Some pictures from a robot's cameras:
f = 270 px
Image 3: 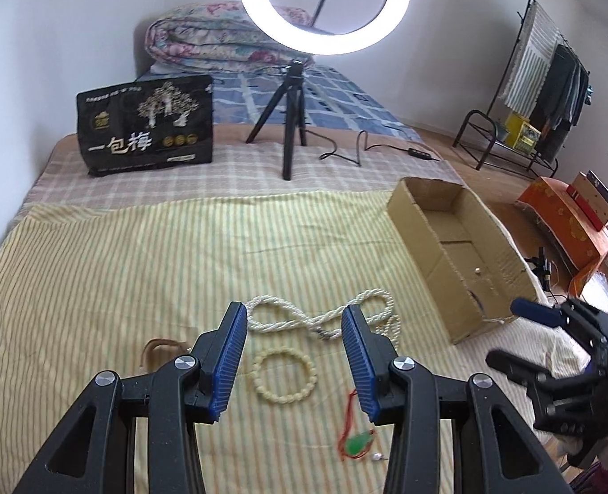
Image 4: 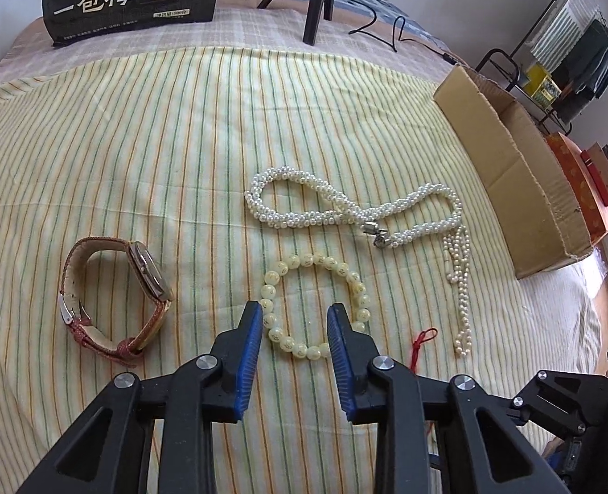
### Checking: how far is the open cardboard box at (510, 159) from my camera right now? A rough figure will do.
20 centimeters

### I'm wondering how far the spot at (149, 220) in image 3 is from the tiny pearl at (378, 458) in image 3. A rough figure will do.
38 centimeters

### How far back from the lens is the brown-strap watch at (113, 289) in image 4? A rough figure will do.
11 centimeters

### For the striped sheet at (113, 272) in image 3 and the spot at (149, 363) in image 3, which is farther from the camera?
the striped sheet at (113, 272) in image 3

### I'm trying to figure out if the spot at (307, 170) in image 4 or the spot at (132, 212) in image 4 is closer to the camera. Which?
the spot at (132, 212) in image 4

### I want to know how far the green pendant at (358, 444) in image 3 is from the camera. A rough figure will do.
20 centimeters

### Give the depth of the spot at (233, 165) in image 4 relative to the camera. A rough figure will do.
16 centimeters

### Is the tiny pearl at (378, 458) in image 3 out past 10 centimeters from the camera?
yep

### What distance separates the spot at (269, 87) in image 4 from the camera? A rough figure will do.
20 centimeters

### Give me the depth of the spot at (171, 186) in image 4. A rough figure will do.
14 centimeters

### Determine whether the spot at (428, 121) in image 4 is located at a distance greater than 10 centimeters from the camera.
yep

